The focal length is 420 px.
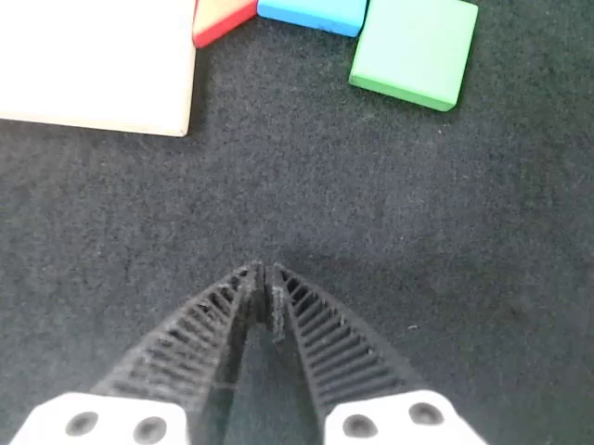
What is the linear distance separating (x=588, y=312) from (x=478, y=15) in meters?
0.118

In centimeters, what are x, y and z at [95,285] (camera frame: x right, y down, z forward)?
(-6.0, 2.1, 13.0)

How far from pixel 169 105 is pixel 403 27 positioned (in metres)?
0.086

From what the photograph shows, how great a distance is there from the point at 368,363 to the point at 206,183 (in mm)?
83

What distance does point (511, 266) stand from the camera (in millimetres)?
148

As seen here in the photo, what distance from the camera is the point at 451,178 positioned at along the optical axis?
0.510 feet

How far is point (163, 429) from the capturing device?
0.074m

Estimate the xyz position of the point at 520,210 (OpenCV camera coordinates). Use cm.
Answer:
(8.4, -0.2, 15.6)

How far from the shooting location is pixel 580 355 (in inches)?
5.71

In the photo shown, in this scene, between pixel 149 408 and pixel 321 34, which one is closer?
pixel 149 408

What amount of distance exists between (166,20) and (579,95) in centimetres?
15.8

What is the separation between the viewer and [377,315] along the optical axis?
0.456 ft

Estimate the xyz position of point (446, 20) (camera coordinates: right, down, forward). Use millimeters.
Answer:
(56, -71, 153)

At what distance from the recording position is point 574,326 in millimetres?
147

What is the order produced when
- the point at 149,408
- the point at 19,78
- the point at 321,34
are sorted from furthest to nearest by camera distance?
the point at 321,34 > the point at 19,78 > the point at 149,408

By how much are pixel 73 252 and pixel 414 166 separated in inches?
4.67

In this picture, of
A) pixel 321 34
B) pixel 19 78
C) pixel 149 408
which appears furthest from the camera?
pixel 321 34

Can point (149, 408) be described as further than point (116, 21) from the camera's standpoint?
No

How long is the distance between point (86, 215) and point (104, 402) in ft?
0.240

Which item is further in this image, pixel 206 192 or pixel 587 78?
pixel 587 78

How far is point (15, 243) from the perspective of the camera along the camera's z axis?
0.443 feet

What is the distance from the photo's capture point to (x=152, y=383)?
0.085 metres

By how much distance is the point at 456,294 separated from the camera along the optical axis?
0.144 m
